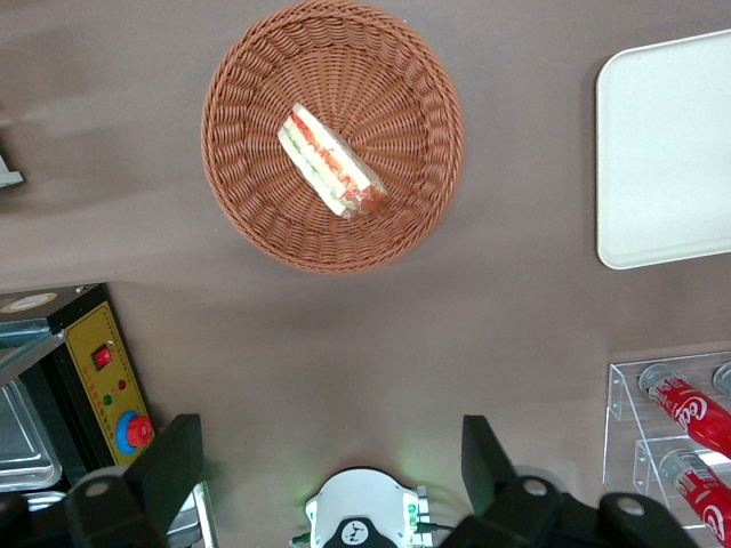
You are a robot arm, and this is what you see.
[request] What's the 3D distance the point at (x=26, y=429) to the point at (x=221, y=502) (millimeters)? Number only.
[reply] 322
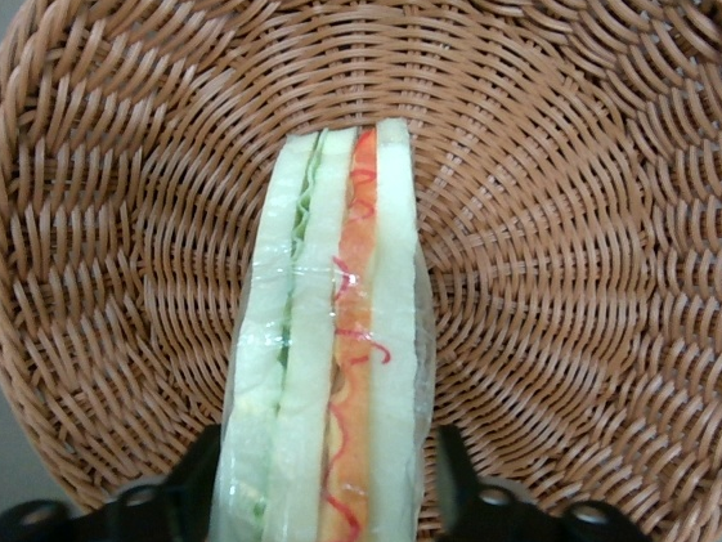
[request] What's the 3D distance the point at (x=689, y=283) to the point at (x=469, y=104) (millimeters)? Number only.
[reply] 107
